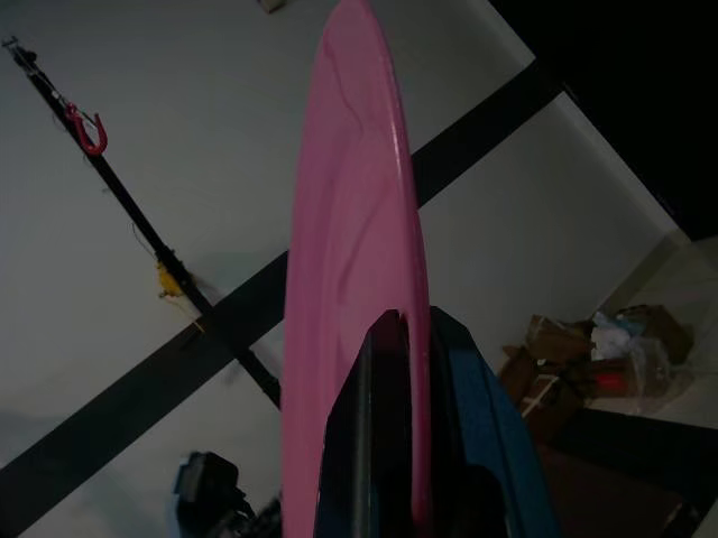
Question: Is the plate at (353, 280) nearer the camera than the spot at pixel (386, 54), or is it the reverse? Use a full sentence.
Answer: Measured from the camera, the closer of the plate at (353, 280) and the spot at pixel (386, 54) is the spot at pixel (386, 54).

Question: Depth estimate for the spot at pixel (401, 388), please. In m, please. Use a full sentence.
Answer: The distance from the camera to the spot at pixel (401, 388) is 0.072 m.

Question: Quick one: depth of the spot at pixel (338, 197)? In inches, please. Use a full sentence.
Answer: The spot at pixel (338, 197) lies at roughly 6.9 in from the camera.

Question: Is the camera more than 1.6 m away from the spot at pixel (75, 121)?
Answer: No

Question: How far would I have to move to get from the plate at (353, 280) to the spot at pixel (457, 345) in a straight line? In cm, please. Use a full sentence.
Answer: As the crow flies, the plate at (353, 280) to the spot at pixel (457, 345) is 8.1 cm.

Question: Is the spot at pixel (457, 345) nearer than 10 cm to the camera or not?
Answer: Yes

